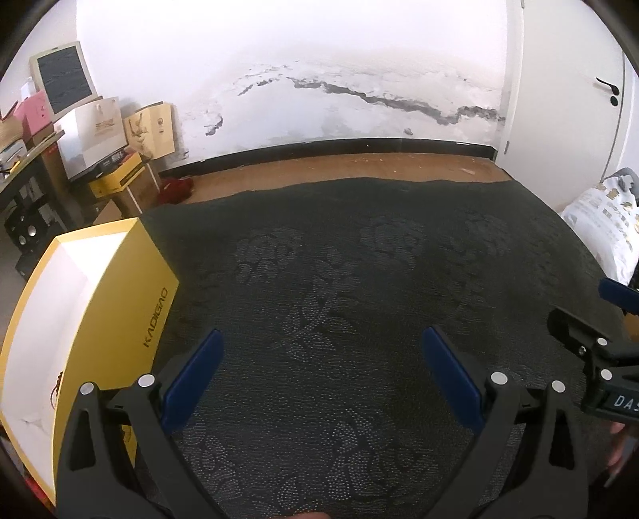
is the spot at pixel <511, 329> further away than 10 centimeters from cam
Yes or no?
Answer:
Yes.
